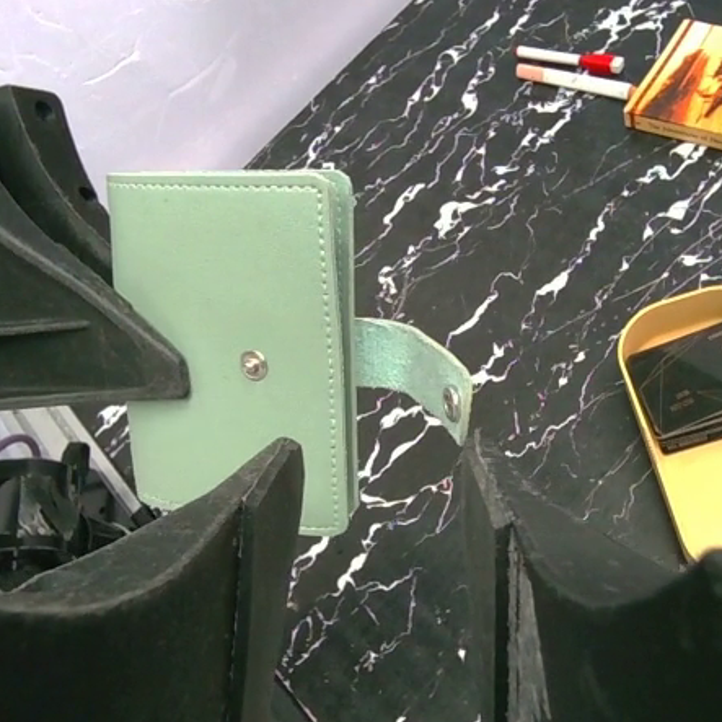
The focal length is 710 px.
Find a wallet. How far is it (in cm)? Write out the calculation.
Position in the image: (233, 268)
Edge pixels: (282, 172), (305, 533)
Size in pixels = √((305 - 282)² + (533 - 172)²) = 362 px
Actual size ≈ 10.3 cm
Distance = focal length · actual size / size in pixels = 710 · 10.3 / 362 = 20.2 cm
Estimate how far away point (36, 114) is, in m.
0.24
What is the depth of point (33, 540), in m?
0.44
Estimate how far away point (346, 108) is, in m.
0.74
